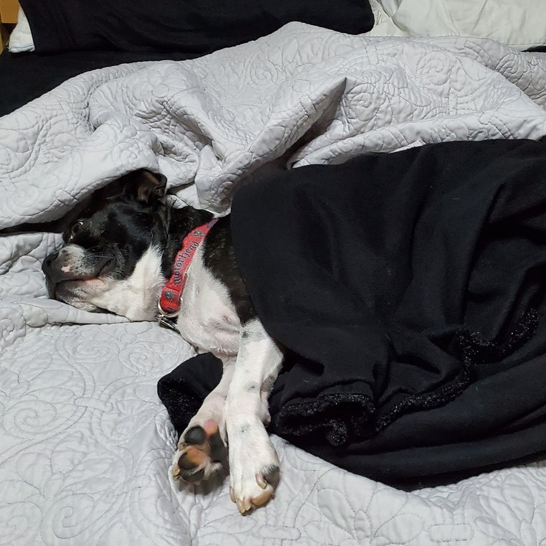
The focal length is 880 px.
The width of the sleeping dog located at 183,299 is 18.4 cm.
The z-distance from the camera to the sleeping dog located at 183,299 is 102.9 cm.
